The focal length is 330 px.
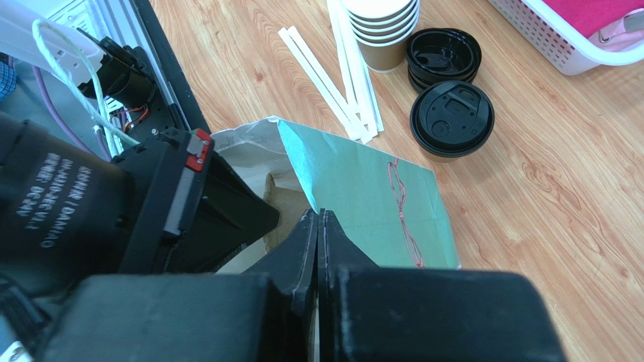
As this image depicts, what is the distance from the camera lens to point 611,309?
0.366 metres

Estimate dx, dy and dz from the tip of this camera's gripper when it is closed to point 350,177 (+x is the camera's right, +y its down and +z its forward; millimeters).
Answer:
(20, -18, 37)

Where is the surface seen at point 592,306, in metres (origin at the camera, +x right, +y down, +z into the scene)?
(0.316, 0.146, 0.370)

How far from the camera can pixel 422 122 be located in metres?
0.354

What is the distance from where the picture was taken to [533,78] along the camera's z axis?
1.436 ft

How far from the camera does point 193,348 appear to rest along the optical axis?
3.0cm

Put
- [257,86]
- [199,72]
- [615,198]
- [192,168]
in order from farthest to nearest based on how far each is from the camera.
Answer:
1. [199,72]
2. [257,86]
3. [615,198]
4. [192,168]

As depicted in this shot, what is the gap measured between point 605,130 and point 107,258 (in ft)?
1.745

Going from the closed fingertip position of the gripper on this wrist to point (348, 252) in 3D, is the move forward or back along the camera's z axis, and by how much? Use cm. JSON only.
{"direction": "back", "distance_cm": 5.5}

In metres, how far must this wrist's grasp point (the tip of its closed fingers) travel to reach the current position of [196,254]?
0.064

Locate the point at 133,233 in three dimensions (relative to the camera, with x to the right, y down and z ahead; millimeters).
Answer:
(-66, 19, 116)

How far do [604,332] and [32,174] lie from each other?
1.700ft

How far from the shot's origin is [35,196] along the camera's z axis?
4.00 inches

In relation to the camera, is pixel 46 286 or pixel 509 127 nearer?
pixel 46 286

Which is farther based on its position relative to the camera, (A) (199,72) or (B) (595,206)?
(A) (199,72)

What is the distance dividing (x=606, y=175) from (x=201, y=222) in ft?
1.553

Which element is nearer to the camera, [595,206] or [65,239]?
[65,239]

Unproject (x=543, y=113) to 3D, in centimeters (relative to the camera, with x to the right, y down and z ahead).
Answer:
(29.9, -8.7, 42.5)

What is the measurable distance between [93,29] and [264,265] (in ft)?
2.598

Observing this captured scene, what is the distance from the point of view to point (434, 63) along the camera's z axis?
416mm

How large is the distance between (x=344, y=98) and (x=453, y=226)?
240mm

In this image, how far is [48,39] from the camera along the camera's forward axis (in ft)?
1.136

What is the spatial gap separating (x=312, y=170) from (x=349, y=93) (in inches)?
14.19

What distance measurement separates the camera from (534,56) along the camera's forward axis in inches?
17.46

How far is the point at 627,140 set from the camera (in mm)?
397

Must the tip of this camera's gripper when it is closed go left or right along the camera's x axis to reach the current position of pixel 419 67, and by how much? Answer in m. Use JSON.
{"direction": "right", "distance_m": 0.124}

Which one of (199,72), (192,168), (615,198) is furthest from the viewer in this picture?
(199,72)
